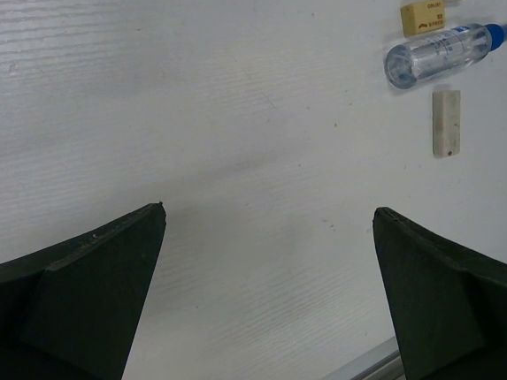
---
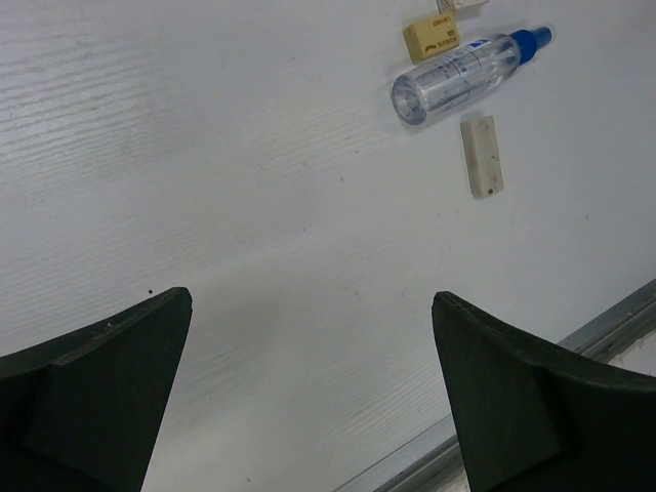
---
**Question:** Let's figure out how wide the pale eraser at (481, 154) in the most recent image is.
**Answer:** 23 millimeters.

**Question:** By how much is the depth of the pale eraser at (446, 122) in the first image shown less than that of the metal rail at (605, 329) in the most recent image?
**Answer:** 88 millimeters.

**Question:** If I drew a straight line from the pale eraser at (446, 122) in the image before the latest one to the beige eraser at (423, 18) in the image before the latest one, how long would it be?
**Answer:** 83 millimeters.

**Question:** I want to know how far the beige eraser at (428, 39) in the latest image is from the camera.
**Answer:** 249 millimeters.

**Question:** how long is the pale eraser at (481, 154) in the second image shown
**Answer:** 56 millimeters.

